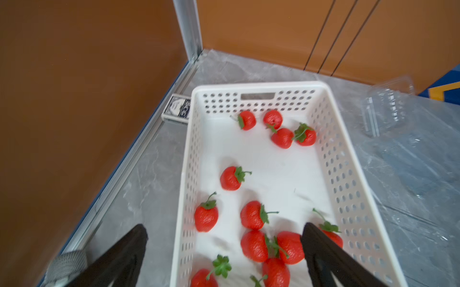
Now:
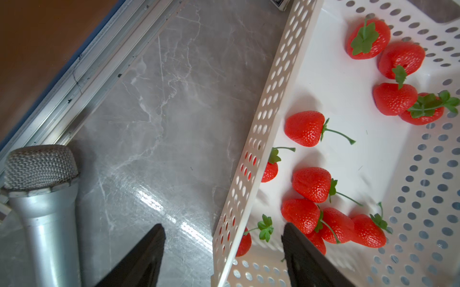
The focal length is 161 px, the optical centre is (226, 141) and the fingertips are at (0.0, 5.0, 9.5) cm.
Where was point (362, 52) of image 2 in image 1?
[244, 126]
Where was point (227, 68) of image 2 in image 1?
[176, 166]
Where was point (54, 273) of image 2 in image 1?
out of view
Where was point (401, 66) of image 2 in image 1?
[272, 122]
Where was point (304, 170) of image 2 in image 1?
[244, 207]
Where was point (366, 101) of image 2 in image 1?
[270, 146]
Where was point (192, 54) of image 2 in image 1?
[155, 168]
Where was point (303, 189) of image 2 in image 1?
[246, 222]
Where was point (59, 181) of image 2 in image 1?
[73, 272]
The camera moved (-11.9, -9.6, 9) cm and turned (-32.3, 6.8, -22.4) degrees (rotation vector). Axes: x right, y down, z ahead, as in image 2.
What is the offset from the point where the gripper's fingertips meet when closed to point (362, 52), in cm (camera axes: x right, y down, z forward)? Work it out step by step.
In image 1: (244, 126)
Lens distortion: small
With the camera's turn undone = (244, 126) rotated by (32.3, -6.8, 22.4) degrees = (253, 27)
Shift in x = 253 - 362 = -109 px
Pixels from centre = 253 - 226 = 27 px
Depth = (focal length × move right - pixels from centre × move ahead) / shift = (161 × (-11.9) - 27 × 9) / (-109) = (-1915.9 - 243) / (-109) = -2158.9 / (-109) = 19.8 cm
Right of the camera ≈ 16.8 cm
Down from the camera ≈ -10.2 cm
From the fingertips = (right, down, depth) - fingertips = (16.8, -10.2, 19.8) - (0.0, 5.0, 9.5) = (16.8, -15.2, 10.3) cm
Is that point where the fingertips would close? no
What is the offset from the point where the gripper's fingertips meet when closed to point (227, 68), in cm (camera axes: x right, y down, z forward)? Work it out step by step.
In image 1: (176, 166)
Lens distortion: small
With the camera's turn undone = (176, 166) rotated by (32.3, -6.8, 22.4) degrees = (160, 42)
Shift in x = 160 - 227 = -67 px
Pixels from centre = 160 - 226 = -66 px
Depth = (focal length × move right - pixels from centre × move ahead) / shift = (161 × (-11.9) - (-66) × 9) / (-67) = (-1915.9 - (-594)) / (-67) = -1321.9 / (-67) = 19.7 cm
Right of the camera ≈ 0.2 cm
Down from the camera ≈ -8.4 cm
From the fingertips = (right, down, depth) - fingertips = (0.2, -8.4, 19.7) - (0.0, 5.0, 9.5) = (0.2, -13.4, 10.2) cm
Is that point where the fingertips would close? no
